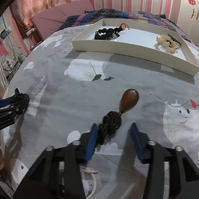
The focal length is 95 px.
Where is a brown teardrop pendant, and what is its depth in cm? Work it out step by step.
Position in the image: (129, 99)
Edges: (122, 113), (134, 89)
Span in pixels = √((134 − 122)² + (113 − 89)²) = 27 px
Actual span ≈ 4.2 cm
Depth = focal length × actual span / span in pixels = 95 × 4.2 / 27 = 14.8 cm
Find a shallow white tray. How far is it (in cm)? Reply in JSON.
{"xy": [134, 50], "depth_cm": 18.0}
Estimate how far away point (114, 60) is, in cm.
19.2
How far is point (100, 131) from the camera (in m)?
0.114
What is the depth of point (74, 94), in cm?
15.5
